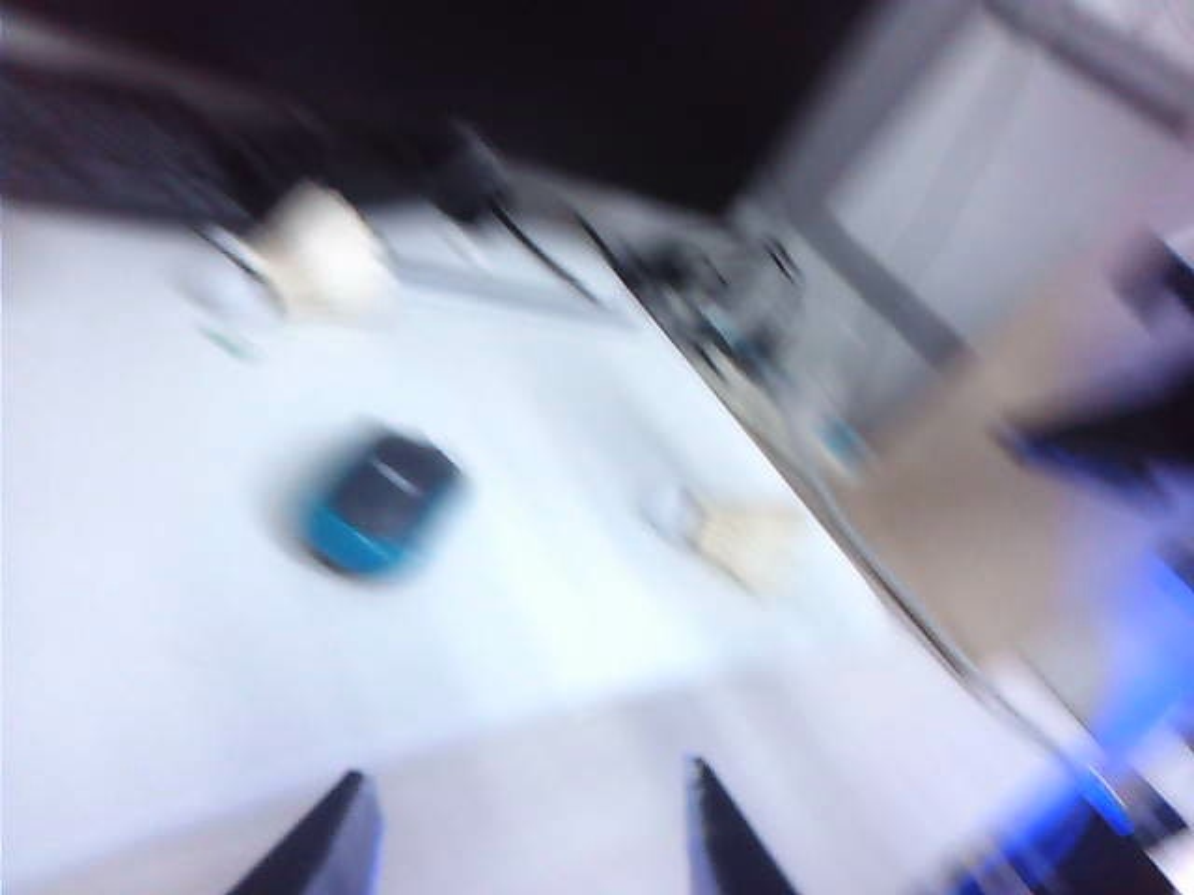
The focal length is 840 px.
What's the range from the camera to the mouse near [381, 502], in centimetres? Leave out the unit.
34.7
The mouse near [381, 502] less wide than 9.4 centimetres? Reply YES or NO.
YES
